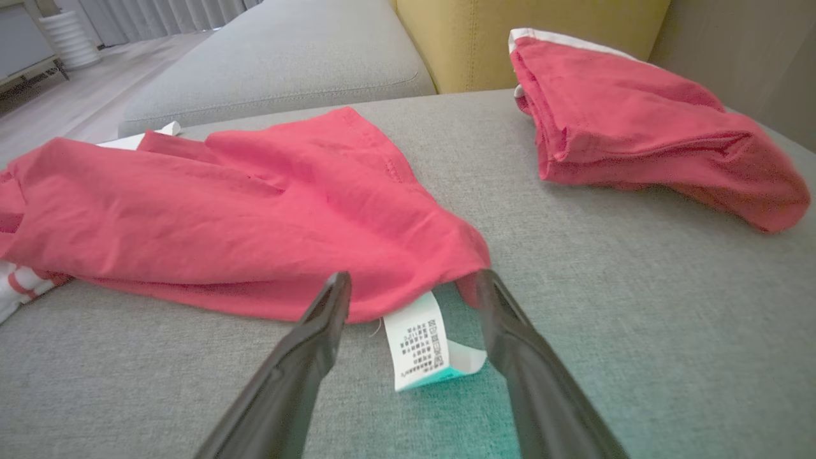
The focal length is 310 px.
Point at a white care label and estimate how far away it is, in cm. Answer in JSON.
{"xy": [431, 359], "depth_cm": 11.5}
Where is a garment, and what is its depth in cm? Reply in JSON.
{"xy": [217, 224], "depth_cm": 14.9}
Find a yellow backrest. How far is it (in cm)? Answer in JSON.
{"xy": [457, 29], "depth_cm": 44.5}
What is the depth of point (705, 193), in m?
0.180
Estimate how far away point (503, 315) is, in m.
0.086
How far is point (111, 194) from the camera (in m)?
0.153
